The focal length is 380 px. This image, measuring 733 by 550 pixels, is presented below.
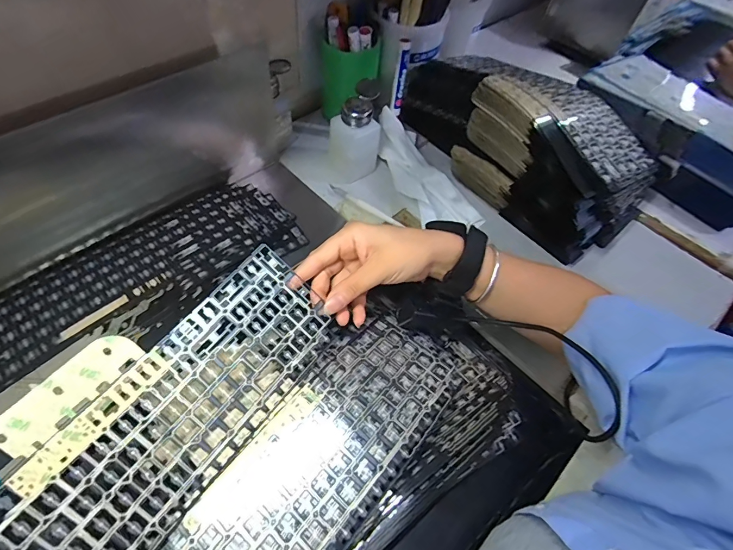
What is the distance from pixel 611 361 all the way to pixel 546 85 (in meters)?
0.375

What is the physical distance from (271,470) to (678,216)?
640 mm

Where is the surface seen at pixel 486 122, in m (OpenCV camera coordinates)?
(0.147, -0.188, 0.487)

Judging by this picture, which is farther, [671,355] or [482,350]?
[482,350]

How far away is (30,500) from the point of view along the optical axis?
22.0 cm

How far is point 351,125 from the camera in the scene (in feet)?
1.654

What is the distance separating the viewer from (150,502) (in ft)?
0.835

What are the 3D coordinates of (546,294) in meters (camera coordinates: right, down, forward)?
(0.170, 0.019, 0.370)

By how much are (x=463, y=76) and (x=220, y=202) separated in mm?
375

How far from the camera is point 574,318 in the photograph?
368 millimetres

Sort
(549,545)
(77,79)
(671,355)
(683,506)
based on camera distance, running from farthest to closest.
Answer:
(77,79) → (671,355) → (549,545) → (683,506)

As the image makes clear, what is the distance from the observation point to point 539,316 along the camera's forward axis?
0.376 meters

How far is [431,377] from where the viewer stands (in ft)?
1.149

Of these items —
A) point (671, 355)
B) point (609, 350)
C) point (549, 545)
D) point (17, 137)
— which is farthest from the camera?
point (17, 137)

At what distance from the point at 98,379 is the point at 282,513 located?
165 millimetres

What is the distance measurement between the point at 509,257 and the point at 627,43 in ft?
2.531

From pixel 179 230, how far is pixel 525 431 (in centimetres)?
45.5

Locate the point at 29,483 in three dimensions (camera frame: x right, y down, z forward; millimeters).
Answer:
(-212, 131, 221)

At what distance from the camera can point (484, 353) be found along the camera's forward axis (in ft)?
1.420

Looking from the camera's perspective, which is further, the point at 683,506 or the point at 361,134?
the point at 361,134

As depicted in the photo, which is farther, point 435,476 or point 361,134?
point 361,134

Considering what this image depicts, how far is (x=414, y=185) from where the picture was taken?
1.817 feet

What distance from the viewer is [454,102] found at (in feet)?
1.809
